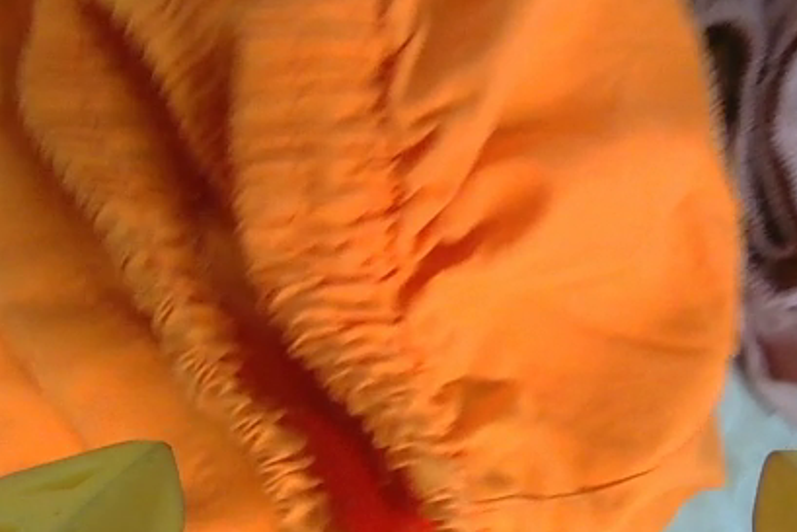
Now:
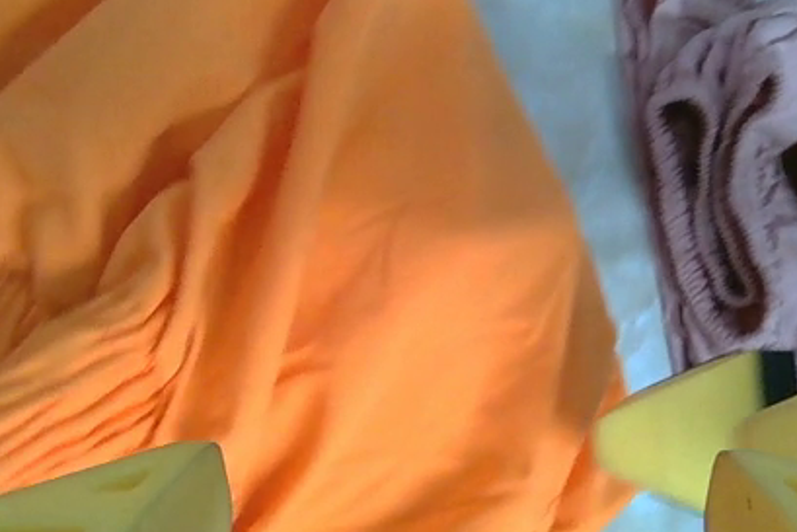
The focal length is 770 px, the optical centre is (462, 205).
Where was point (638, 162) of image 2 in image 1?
hidden
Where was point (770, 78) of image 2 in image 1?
out of view
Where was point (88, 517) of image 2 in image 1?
on the gripper
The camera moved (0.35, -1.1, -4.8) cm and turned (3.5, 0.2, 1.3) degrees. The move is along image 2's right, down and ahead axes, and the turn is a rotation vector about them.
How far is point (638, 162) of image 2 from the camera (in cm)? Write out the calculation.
Match in image 1: hidden, so can't triangulate
Depth ≈ 45.0 cm
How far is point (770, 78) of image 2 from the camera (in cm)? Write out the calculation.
Match in image 1: out of view, so can't triangulate
Depth ≈ 41.2 cm
